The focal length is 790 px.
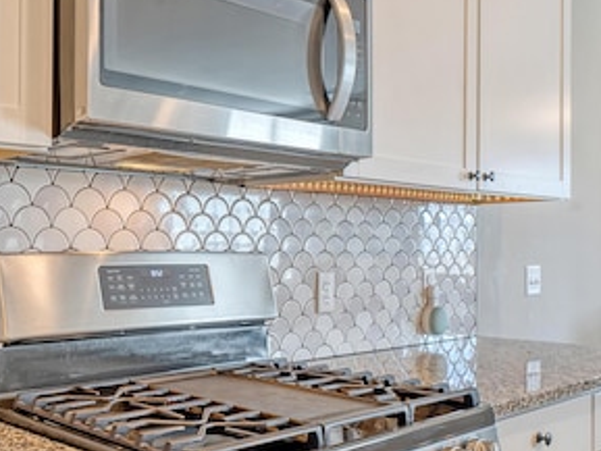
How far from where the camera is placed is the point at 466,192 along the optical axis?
2.17 metres

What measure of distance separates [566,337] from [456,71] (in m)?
1.62

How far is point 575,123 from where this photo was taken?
11.3 feet

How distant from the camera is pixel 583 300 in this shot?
11.5 ft

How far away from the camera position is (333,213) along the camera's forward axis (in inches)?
87.0

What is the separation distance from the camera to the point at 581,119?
11.5ft

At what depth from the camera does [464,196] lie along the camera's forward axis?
2409mm

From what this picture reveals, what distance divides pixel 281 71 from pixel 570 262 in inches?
88.3

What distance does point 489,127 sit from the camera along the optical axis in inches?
87.9

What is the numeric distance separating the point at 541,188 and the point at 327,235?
68 centimetres

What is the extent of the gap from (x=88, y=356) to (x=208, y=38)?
63 cm

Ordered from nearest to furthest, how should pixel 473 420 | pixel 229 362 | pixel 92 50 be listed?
pixel 92 50 < pixel 473 420 < pixel 229 362

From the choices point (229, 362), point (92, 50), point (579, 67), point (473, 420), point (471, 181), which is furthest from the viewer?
point (579, 67)

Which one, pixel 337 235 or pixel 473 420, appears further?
pixel 337 235

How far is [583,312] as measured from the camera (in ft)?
11.4

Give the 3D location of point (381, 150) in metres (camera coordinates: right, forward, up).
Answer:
(0.18, 1.87, 0.17)

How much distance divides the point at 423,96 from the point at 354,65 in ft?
1.46

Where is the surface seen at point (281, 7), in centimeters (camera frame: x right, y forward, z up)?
(-4, 152, 41)

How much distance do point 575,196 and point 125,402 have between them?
2.58 m

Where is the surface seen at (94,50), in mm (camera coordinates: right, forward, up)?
(-310, 1178, 264)

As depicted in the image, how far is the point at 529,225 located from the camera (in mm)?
3106

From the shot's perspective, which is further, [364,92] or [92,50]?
[364,92]

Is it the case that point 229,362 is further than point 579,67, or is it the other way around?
point 579,67
